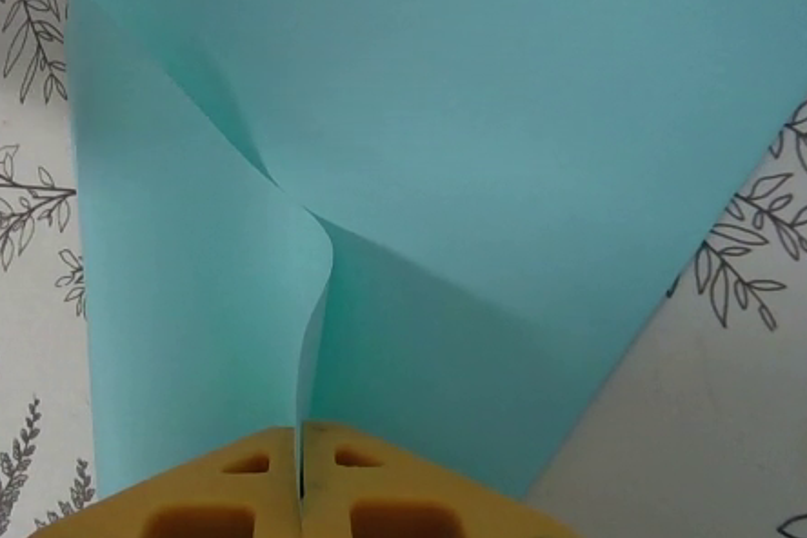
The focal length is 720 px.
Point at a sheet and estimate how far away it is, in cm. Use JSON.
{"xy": [495, 40], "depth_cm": 9.5}
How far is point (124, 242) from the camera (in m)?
0.110
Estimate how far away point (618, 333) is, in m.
0.086
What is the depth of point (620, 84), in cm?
8.9
